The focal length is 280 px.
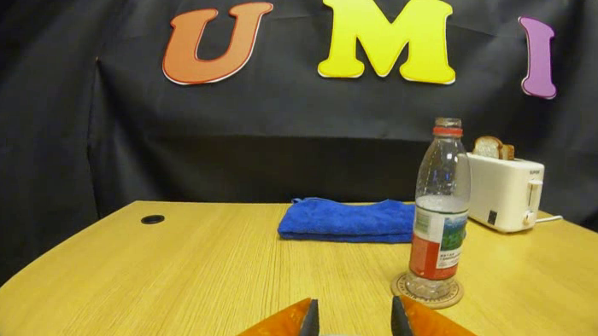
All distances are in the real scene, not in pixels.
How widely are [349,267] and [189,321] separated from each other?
227 millimetres

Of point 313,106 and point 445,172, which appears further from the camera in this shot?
point 313,106

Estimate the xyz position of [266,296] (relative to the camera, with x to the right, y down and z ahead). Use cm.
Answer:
(-4.4, 16.4, 28.1)

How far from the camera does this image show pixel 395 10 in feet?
1.872

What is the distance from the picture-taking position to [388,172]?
62.2 centimetres

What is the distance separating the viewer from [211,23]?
0.646 m

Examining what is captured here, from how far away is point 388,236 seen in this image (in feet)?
1.416

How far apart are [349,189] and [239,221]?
27.1 centimetres

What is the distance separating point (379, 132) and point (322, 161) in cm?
15.3

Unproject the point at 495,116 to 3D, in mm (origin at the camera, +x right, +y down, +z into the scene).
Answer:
(494, -167, 563)

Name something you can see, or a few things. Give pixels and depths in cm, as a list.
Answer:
- white toaster (505, 193): 39.0 cm
- round coaster (426, 290): 24.0 cm
- folded blue towel (346, 220): 47.1 cm
- bottle (437, 207): 22.2 cm

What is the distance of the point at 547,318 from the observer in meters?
0.152

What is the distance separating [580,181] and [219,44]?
110.6 cm

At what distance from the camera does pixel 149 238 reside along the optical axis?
1.450 ft

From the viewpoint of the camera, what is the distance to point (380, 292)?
0.910ft

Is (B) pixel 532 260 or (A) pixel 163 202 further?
(A) pixel 163 202

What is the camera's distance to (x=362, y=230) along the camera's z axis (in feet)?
1.446

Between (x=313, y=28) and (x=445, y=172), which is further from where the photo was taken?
(x=313, y=28)
